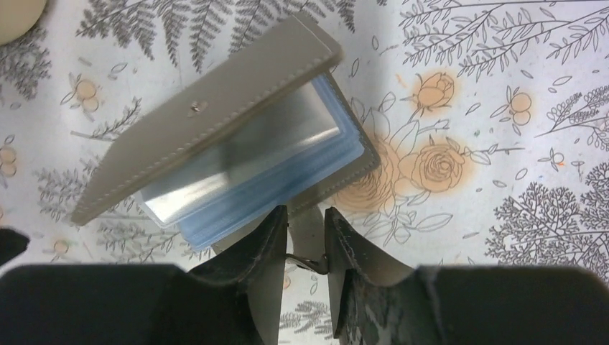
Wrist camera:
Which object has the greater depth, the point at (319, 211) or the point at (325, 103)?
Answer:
the point at (319, 211)
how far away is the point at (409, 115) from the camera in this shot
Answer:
0.161 m
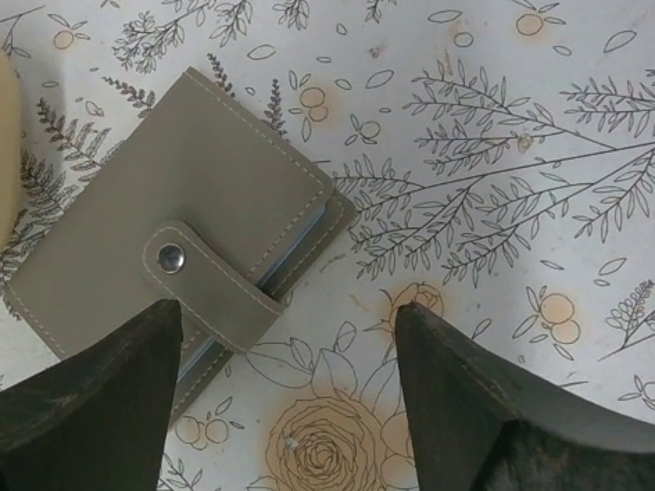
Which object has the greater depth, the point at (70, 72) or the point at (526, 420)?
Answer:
the point at (70, 72)
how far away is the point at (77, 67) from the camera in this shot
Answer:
0.231 m
